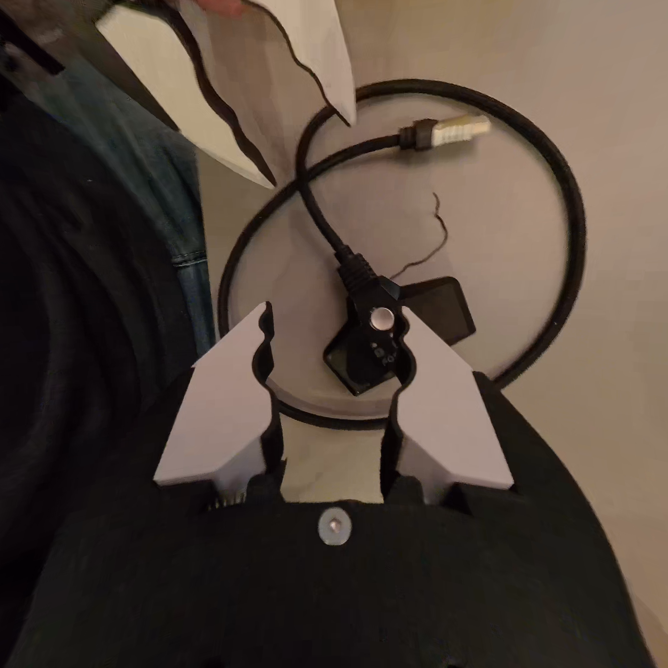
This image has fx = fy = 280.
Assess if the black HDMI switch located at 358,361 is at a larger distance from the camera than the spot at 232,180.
No

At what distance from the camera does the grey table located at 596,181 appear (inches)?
7.3 inches.

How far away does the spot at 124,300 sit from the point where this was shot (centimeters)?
I'd say 22.7 centimeters.

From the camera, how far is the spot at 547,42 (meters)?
It's roughly 0.192 meters from the lens.

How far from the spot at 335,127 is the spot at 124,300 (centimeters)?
About 21.6 centimeters.

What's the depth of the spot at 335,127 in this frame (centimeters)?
Approximately 21.5 centimeters.

